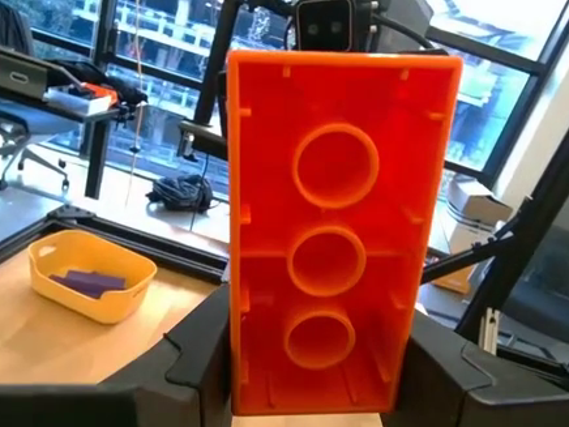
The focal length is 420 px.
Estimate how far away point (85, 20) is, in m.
3.199
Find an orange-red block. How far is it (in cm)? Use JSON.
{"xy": [321, 217], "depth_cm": 7.5}
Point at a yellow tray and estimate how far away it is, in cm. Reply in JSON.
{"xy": [94, 274], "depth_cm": 58.6}
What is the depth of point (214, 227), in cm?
303.2
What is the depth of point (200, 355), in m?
0.068
